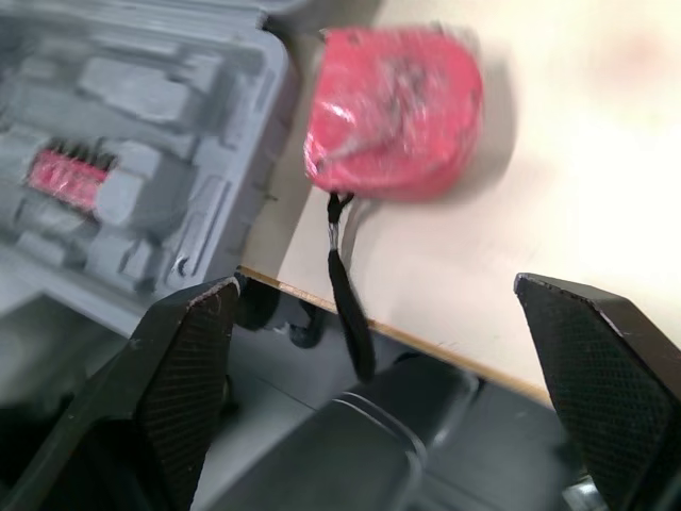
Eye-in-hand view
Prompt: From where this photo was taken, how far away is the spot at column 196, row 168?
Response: I'd estimate 17.4 cm.

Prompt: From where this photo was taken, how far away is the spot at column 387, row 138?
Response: I'd estimate 13.8 cm.

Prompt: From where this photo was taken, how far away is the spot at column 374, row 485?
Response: I'd estimate 26.8 cm.

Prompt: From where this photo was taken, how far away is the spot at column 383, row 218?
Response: I'd estimate 15.3 cm.

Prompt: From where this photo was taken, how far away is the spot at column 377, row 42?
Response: I'd estimate 14.3 cm.

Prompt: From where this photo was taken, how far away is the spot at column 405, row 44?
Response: I'd estimate 14.0 cm.

